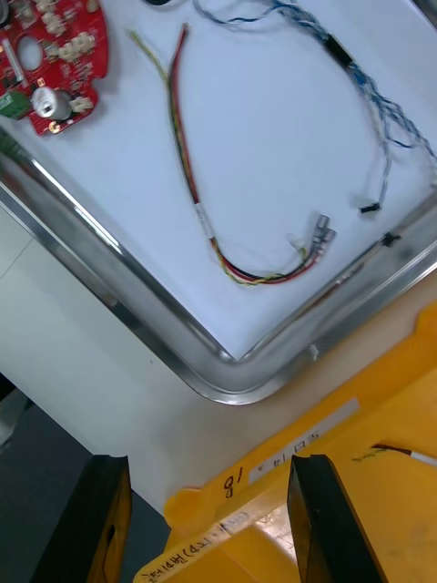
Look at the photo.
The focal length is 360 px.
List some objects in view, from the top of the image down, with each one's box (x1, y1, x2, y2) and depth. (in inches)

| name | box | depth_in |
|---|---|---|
| red circuit board | [0, 0, 109, 136] | 7.7 |
| blue white wire harness | [193, 0, 437, 213] | 8.0 |
| red black yellow cable | [131, 25, 335, 285] | 8.9 |
| silver metal tray | [0, 140, 437, 404] | 8.2 |
| yellow plastic bin | [135, 302, 437, 583] | 8.5 |

